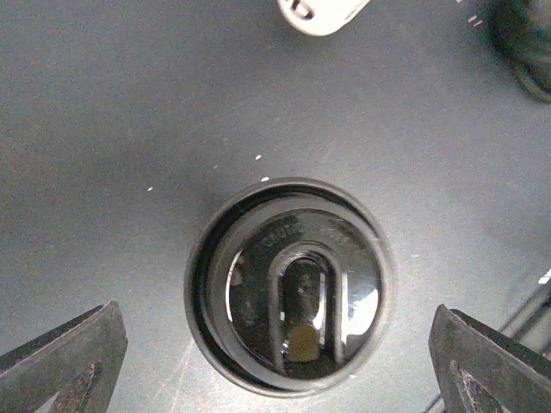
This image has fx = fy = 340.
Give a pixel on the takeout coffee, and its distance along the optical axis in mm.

(288, 284), 127 millimeters

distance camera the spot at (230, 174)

243 millimeters

